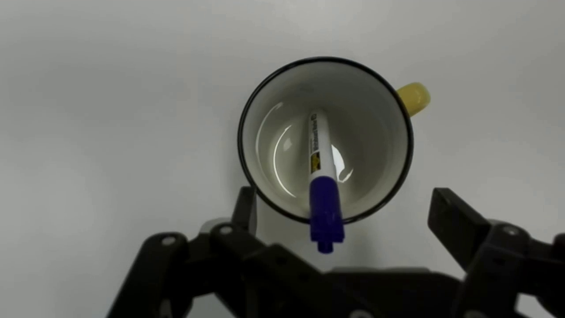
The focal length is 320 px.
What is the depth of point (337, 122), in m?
0.226
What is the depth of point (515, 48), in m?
0.269
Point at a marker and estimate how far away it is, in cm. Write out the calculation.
Pixel: (324, 172)
Edges: (309, 183), (336, 182)
Size in pixels = √((336 − 309)² + (183 − 182)²) = 27 px
Physical size ≈ 1.4 cm
Distance from the camera = focal length × physical size ÷ size in pixels = 320 × 1.4 ÷ 27 = 16.6 cm
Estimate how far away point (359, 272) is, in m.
0.098
